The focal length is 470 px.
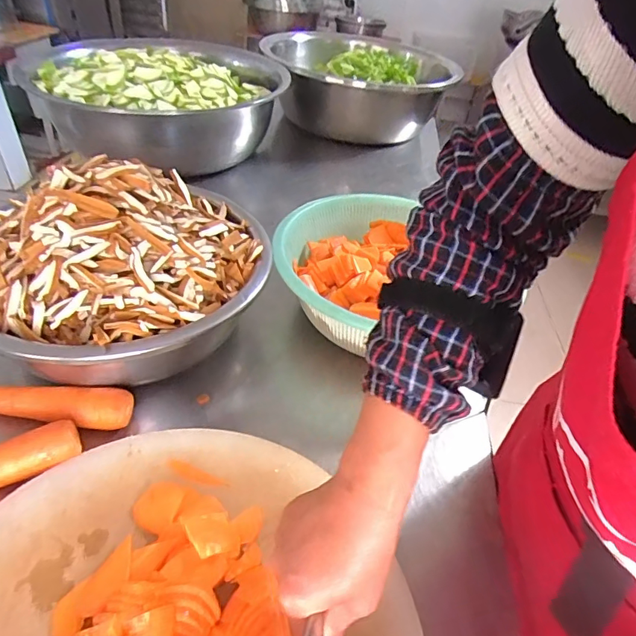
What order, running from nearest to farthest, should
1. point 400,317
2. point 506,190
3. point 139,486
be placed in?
point 506,190
point 400,317
point 139,486

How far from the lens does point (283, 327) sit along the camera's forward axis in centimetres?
70.8

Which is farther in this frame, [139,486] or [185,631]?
[139,486]

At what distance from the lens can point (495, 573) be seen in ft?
1.529

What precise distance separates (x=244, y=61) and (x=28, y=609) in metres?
1.241

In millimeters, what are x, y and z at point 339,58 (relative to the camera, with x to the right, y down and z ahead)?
(63, -735, 1325)

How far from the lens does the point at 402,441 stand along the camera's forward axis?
0.304 m

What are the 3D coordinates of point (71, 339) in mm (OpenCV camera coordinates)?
(-262, 23, 507)

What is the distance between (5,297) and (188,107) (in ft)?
1.969

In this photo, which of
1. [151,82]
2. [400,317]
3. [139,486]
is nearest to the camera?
[400,317]

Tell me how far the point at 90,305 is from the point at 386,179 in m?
0.826

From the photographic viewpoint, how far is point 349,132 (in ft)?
4.035

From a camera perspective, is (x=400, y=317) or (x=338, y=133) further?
(x=338, y=133)

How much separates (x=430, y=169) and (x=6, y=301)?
3.211ft

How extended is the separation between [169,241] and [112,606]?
1.124 ft

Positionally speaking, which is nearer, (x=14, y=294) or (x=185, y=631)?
(x=185, y=631)

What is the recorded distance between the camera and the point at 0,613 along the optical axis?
1.224ft

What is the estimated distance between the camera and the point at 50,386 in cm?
53.6

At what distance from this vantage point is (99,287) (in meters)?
0.488

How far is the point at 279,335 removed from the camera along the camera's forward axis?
694mm

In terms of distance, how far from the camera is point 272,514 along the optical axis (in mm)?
447

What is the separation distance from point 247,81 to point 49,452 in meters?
1.017

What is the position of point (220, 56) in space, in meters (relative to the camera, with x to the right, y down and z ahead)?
(-0.266, -0.719, 1.292)
